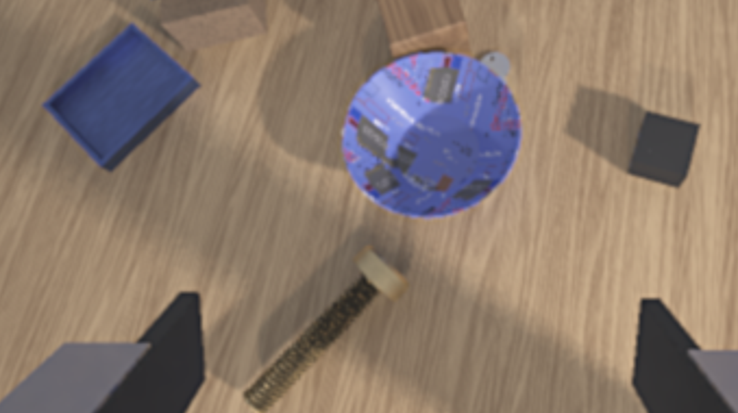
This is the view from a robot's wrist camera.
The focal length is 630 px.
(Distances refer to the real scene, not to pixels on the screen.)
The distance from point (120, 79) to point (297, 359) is 27.4cm.
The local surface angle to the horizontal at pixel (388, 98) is 54°.
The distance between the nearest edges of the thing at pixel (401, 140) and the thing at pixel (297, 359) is 2.6cm.
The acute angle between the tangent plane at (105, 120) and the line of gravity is 90°.
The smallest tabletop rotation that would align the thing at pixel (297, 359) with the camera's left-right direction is 43°.
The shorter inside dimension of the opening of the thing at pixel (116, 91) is 7.3cm.
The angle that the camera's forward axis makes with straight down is 21°.
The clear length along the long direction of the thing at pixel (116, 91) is 8.5cm.
